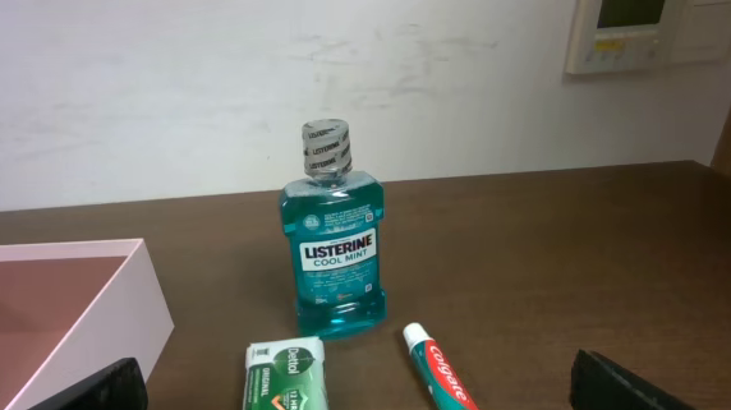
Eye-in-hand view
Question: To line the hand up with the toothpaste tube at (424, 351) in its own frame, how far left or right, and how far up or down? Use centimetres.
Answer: Move the gripper 5.9 cm right and 13.6 cm down.

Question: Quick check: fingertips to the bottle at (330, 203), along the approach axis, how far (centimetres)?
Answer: Around 19.6 cm forward.

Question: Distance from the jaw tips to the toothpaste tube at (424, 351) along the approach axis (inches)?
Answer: Something like 6.6 in.

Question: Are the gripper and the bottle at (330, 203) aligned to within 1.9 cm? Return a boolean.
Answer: false

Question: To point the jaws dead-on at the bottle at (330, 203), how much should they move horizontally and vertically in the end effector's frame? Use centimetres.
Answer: Aligning the claw with the bottle at (330, 203) in the end effector's frame takes 1.0 cm left and 3.2 cm down.

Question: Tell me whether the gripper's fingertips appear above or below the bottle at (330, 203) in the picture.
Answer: In the picture, the gripper's fingertips are below the bottle at (330, 203).

